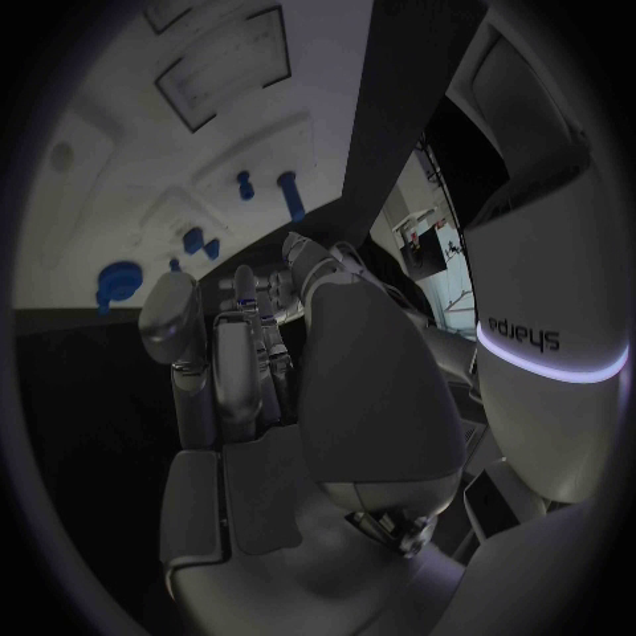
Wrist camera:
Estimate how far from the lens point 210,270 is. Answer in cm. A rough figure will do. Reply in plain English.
28 centimetres from the camera.

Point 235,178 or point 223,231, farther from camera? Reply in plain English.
That's point 223,231.

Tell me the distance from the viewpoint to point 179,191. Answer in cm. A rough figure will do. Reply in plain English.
12 centimetres from the camera.

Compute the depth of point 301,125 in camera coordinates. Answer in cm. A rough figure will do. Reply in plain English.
Roughly 12 centimetres.

